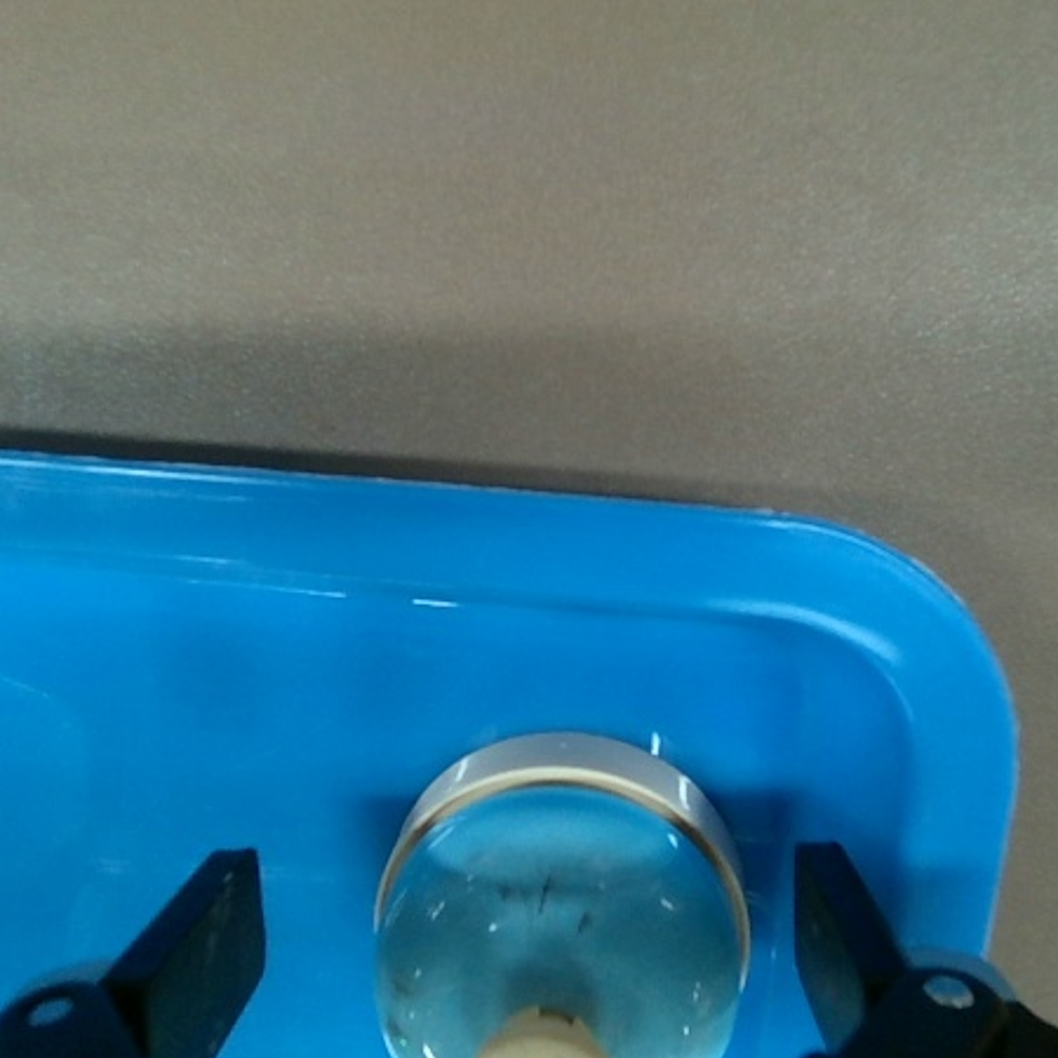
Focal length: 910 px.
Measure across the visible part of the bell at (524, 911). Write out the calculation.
Actual span ≈ 6.0 cm
Endpoints: (375, 911), (748, 911)
Apparent span = 748 - 375 = 373 px
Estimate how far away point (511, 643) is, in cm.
15.6
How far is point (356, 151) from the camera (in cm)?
14.4
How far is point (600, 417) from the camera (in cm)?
15.0
